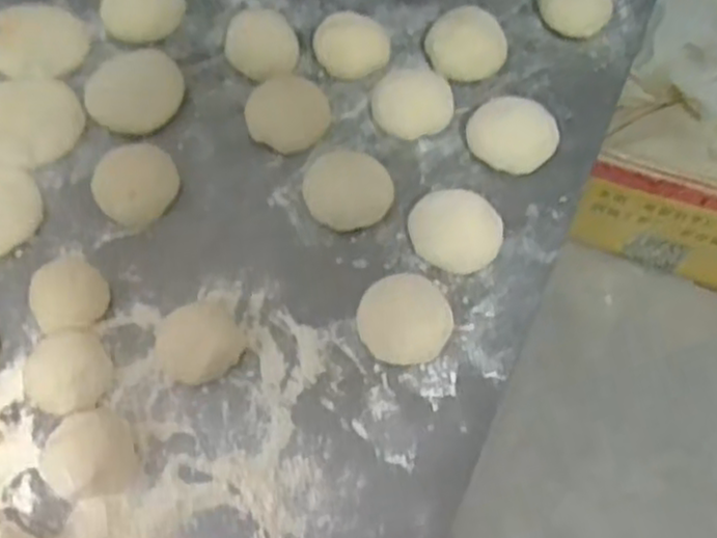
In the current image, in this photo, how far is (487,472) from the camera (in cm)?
140.1

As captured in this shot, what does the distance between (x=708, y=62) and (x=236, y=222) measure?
1093 mm

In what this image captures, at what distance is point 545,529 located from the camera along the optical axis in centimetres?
136.1

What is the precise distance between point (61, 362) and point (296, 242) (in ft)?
0.641

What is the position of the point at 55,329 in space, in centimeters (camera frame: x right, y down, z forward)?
(-21.5, 4.3, 53.8)

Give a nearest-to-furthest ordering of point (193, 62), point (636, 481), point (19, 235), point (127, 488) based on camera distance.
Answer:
point (127, 488) → point (19, 235) → point (193, 62) → point (636, 481)

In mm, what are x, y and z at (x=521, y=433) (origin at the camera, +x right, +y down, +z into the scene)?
(299, 302, 1428)

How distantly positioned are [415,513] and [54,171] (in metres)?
0.389

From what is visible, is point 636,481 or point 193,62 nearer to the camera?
point 193,62

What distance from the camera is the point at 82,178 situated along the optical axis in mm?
622

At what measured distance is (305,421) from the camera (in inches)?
20.69

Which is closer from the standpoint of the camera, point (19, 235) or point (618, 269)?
point (19, 235)

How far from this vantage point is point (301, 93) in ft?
2.067

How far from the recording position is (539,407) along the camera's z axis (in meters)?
1.440

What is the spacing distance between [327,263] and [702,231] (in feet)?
3.346

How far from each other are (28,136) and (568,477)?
1.113m

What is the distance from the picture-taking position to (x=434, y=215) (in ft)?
1.892

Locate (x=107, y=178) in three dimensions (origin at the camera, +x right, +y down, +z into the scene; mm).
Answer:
(-197, -71, 597)

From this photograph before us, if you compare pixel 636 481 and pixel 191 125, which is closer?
pixel 191 125

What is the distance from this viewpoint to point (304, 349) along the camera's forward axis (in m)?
0.554

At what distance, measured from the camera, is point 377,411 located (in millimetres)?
532

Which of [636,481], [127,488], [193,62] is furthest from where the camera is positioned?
[636,481]

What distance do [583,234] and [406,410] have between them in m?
1.053
